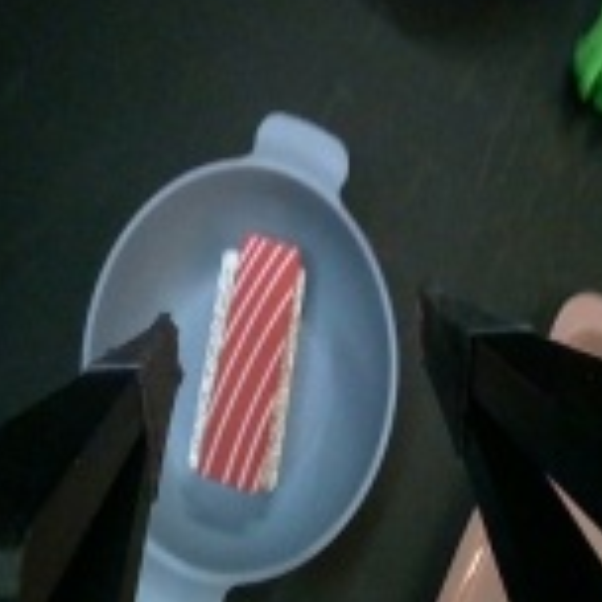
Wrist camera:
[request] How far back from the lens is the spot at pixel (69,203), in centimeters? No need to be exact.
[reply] 29 centimeters.
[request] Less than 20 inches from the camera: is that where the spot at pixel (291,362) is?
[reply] Yes.
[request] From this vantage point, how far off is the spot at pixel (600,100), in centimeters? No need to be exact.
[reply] 30 centimeters.
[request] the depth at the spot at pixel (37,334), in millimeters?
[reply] 283 millimeters.
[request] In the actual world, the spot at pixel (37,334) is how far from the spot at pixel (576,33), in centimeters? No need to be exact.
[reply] 29 centimeters.
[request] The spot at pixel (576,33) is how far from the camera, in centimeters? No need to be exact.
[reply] 32 centimeters.
